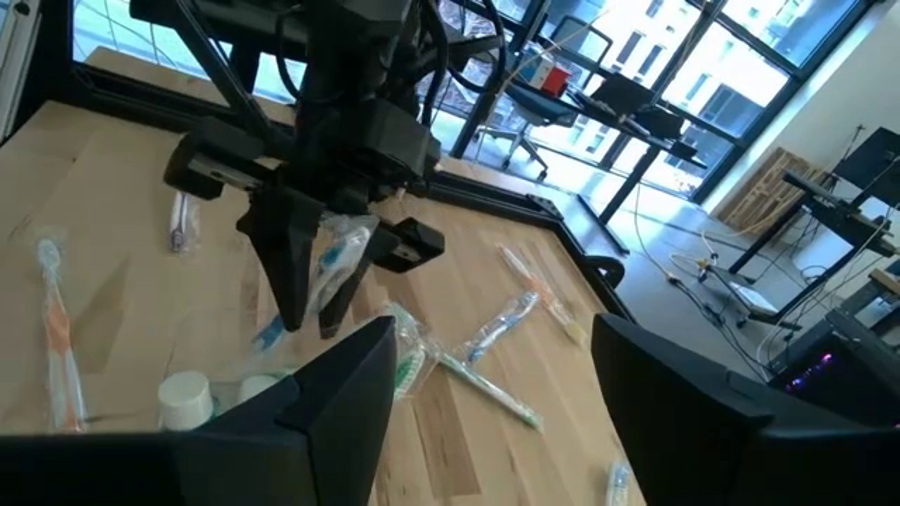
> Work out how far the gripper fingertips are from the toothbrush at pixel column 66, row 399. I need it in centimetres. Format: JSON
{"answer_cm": 31.4}
